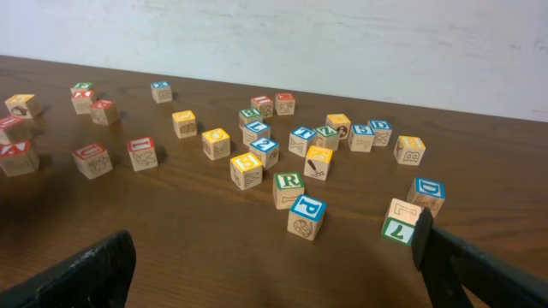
Tell me whether the cube seen at (x=306, y=210) is left or right of the end effector.
(a) right
(b) left
(a) right
remaining end effector advance to the cube seen at (x=306, y=210)?
(a) 0.158 m
(b) 0.495 m
(c) 0.089 m
(d) 0.280 m
(a) 0.158 m
